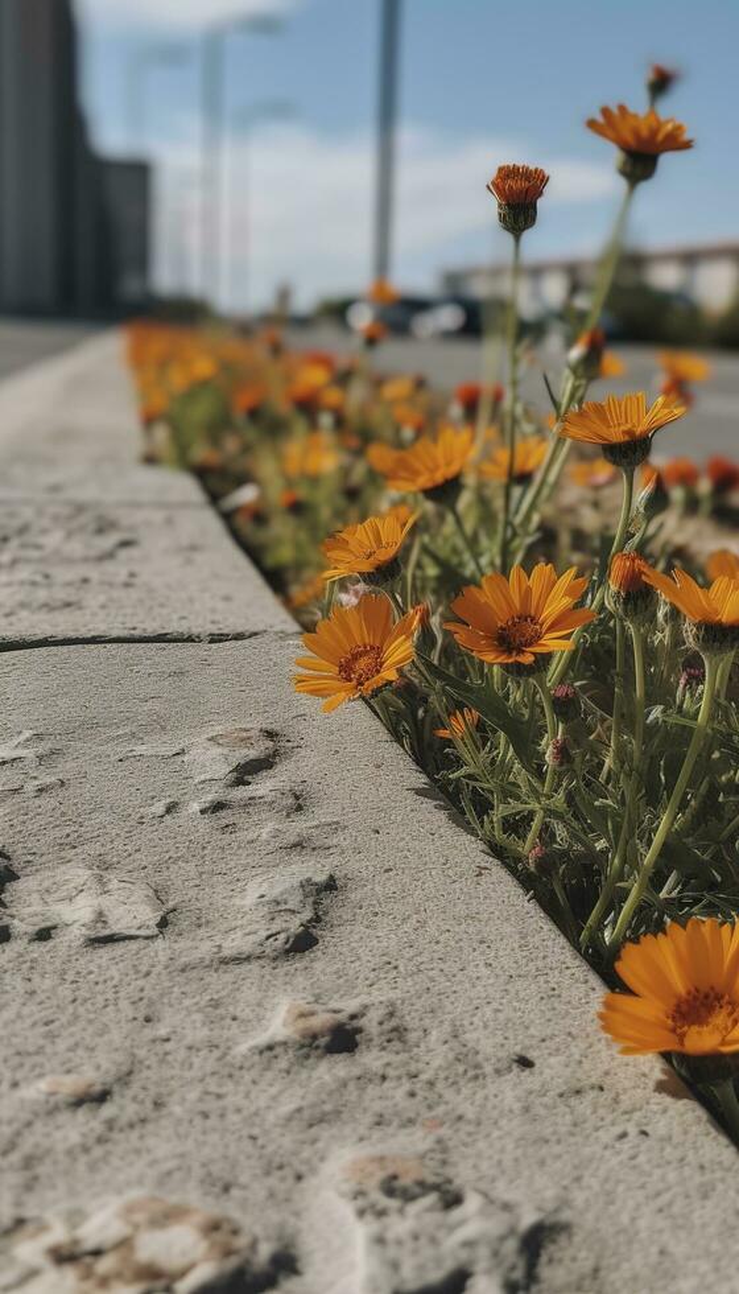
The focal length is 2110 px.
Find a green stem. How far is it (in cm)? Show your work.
Pixel: (569, 390)
Edge pixels: (524, 530), (632, 186)
Size in pixels = sqrt((632 - 524)**2 + (530 - 186)**2) = 361 px
Physical size ~ 15.3 cm
Distance from the camera = focal length * physical size / size in pixels = 2110 * 15.3 / 361 = 89.4 cm
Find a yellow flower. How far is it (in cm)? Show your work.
Pixel: (520, 614)
Edge pixels: (445, 627), (583, 592)
Size in pixels = sqrt((583 - 445)**2 + (627 - 592)**2) = 142 px
Physical size ~ 4.4 cm
Distance from the camera = focal length * physical size / size in pixels = 2110 * 4.4 / 142 = 65.4 cm
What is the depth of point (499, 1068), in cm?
56.8
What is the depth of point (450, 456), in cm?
80.7
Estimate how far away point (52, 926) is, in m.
0.61
